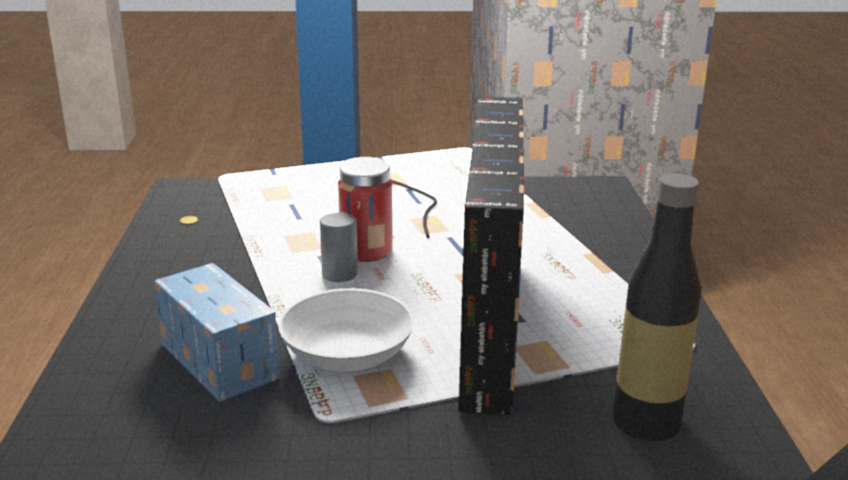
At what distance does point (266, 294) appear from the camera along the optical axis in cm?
104.2

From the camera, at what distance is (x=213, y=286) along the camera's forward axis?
0.909m

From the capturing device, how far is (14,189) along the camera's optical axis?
9.842 ft

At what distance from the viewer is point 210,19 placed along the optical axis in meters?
5.254

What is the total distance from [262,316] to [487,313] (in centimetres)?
21.0

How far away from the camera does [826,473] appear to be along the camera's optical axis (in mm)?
661

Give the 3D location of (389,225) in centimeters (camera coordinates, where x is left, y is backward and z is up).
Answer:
(4.1, -110.7, 1.7)

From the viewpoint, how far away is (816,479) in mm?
667

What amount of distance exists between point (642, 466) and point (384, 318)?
0.305m

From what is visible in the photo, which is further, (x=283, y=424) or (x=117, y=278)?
(x=117, y=278)

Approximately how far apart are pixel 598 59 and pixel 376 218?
1.140 meters

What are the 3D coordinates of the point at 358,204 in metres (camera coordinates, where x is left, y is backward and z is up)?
(0.075, -1.078, 0.041)

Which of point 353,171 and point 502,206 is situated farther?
point 353,171

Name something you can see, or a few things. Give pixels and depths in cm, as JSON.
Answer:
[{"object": "jar", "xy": [368, 205], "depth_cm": 107.8}, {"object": "box", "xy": [218, 330], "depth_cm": 83.5}]

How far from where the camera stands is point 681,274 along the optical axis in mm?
755

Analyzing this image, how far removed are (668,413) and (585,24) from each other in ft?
4.543

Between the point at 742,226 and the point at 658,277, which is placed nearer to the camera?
the point at 658,277

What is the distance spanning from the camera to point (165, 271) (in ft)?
3.594
